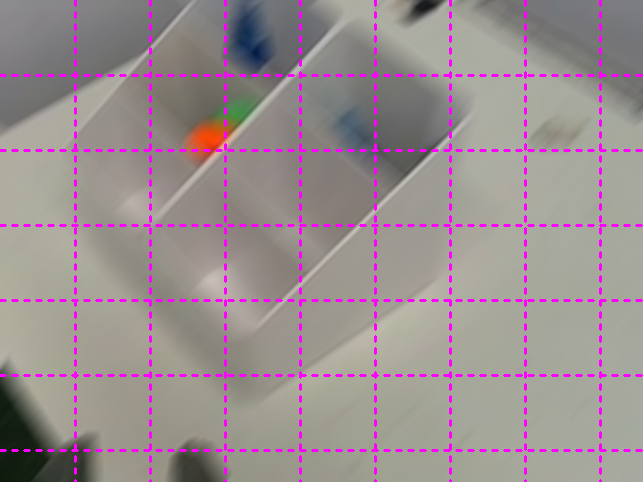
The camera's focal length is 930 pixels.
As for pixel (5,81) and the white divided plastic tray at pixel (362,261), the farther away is pixel (5,81).
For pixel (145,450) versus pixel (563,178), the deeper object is pixel (563,178).
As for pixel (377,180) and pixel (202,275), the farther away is pixel (202,275).
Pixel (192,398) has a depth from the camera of 51 centimeters.
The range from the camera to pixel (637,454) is 49 centimeters.
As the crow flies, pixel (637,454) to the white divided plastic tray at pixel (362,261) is 17 centimeters.
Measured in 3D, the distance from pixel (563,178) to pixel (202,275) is 23 centimeters.
